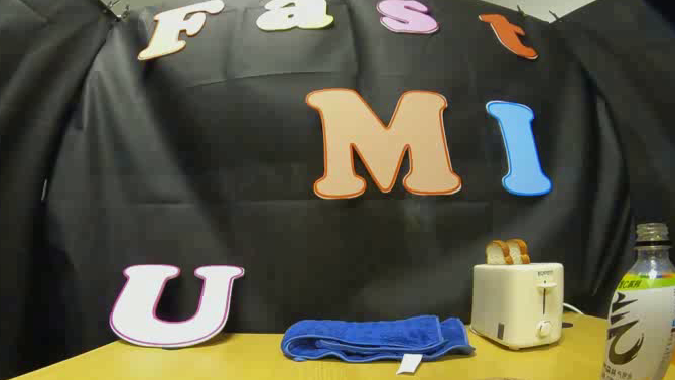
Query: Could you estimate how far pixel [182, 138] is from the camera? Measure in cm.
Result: 77.9 cm
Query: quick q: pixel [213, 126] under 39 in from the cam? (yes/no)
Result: yes
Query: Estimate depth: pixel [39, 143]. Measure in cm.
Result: 54.9 cm
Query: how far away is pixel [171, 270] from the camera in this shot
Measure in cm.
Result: 67.2 cm
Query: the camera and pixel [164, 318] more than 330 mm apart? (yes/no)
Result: yes
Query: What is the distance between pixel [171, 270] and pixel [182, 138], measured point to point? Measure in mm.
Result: 393 mm
